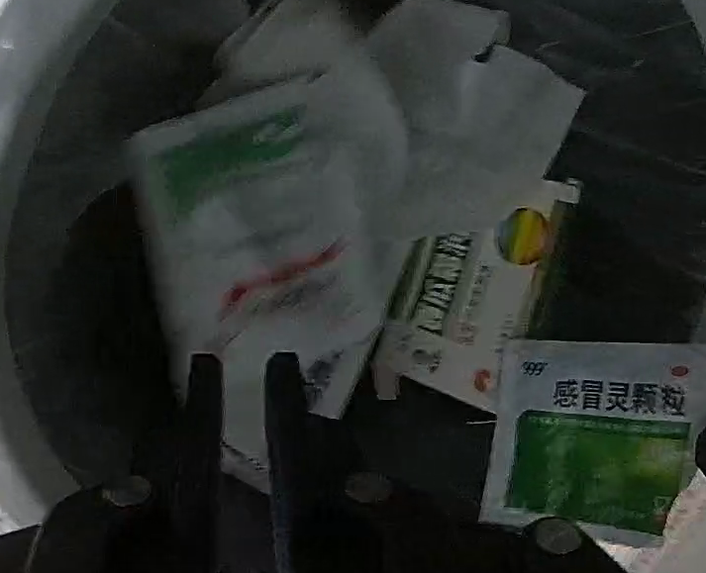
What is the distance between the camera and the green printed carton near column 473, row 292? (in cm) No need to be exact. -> 25
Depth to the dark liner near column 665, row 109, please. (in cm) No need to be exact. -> 19
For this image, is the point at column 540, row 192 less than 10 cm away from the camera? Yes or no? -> no
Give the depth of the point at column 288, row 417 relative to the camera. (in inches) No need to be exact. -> 4
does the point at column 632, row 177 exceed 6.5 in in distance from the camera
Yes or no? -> yes
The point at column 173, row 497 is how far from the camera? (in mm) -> 82
